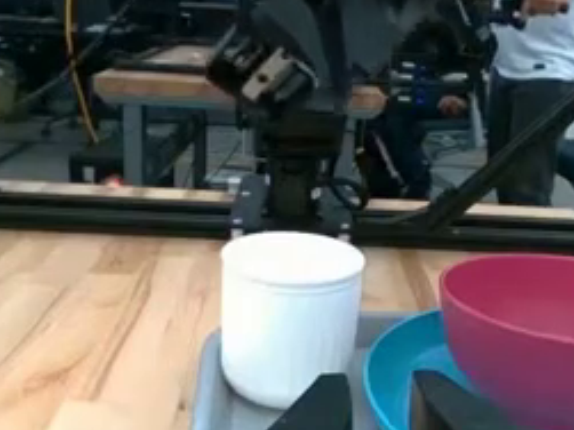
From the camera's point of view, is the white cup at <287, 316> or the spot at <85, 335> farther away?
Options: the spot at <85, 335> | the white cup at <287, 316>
the spot at <85, 335>
